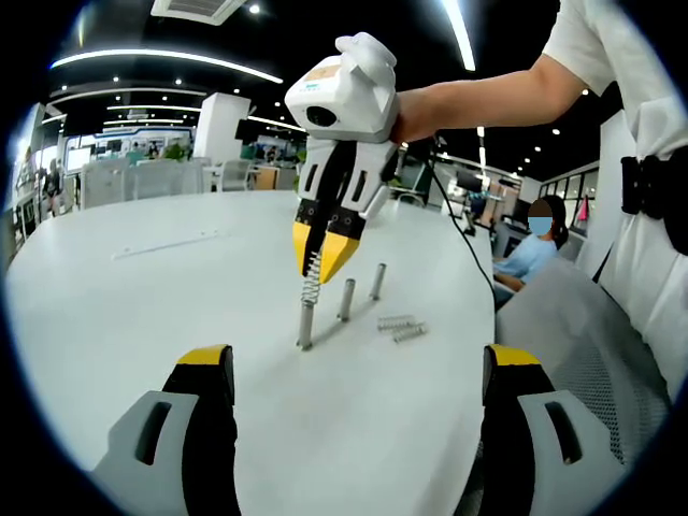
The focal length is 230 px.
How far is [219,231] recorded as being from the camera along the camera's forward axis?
0.487m

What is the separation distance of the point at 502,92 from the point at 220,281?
444mm

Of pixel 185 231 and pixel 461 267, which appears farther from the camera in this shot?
pixel 461 267

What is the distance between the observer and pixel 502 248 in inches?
97.94

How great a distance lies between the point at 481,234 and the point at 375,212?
4.294 ft

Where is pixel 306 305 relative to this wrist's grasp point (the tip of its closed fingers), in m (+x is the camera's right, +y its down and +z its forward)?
(-0.047, -0.008, 0.089)

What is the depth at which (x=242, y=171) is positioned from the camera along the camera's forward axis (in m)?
2.791

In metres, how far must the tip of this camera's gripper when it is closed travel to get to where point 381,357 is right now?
0.136

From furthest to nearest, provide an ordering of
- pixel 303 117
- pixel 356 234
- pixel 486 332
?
1. pixel 486 332
2. pixel 356 234
3. pixel 303 117

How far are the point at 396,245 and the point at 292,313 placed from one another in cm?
44.0

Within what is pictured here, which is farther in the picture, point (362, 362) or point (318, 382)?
point (362, 362)

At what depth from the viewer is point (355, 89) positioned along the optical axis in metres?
0.116

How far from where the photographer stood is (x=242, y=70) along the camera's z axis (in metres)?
2.956

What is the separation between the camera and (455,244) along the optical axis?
2.750 ft

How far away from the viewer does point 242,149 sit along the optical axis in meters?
3.430

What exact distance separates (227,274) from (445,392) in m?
0.346

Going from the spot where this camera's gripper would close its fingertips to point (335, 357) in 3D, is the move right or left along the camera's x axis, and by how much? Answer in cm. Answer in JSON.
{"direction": "left", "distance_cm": 2.3}

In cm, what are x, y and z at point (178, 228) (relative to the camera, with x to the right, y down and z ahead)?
(-44.1, -5.8, 44.9)

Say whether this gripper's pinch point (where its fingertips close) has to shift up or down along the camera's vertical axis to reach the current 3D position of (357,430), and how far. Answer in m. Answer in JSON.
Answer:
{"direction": "down", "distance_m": 0.088}

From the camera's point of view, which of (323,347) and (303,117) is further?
(323,347)

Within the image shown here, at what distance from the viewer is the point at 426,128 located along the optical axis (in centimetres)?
18.9

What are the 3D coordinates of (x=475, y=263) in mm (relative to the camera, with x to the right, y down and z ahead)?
(385, 39, 648)

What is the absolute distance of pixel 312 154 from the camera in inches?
7.52

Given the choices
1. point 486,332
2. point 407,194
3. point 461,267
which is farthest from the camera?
point 407,194

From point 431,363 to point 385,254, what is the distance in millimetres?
356

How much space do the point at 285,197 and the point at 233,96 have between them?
18.609ft

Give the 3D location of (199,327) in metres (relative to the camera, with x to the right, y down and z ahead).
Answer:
(-0.176, 0.087, 0.206)
